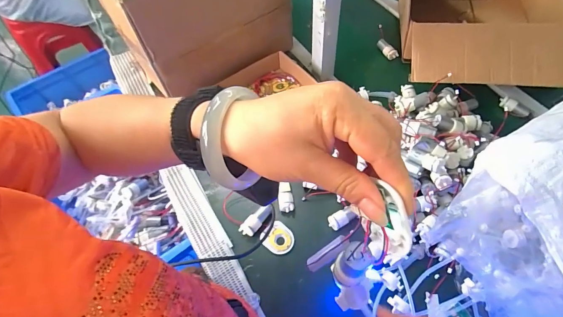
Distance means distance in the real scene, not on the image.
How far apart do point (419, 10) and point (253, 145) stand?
38.96 inches

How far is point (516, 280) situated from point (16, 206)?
577mm

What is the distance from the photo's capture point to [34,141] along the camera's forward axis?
261 millimetres

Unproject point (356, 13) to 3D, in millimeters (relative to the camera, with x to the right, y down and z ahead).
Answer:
(237, -455, 970)

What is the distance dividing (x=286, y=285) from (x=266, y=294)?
1.47 inches

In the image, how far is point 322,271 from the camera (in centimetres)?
53.7

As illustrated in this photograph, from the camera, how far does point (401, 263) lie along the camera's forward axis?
52.1cm

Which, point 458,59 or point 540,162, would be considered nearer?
point 540,162

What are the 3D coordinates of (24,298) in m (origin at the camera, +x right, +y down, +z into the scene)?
(-0.144, 0.079, 0.193)

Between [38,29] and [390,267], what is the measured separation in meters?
1.810

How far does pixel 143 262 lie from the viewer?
0.240 meters

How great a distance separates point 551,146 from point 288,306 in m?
0.455

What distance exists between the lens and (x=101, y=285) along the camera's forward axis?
0.213 m

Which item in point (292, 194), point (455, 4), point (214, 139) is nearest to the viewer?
point (214, 139)

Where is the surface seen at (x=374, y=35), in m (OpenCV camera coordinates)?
(0.291, -0.379, 0.953)

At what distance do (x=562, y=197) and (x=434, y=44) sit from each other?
43.7 cm

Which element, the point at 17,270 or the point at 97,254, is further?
the point at 97,254

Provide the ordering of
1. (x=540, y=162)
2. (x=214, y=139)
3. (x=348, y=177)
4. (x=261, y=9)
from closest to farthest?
(x=348, y=177) < (x=214, y=139) < (x=540, y=162) < (x=261, y=9)

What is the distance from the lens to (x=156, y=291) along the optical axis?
0.760 feet

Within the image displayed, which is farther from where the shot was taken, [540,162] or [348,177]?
[540,162]

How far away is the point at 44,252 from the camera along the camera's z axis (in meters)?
0.208

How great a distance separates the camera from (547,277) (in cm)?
43.6

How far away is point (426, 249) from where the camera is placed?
0.528 m
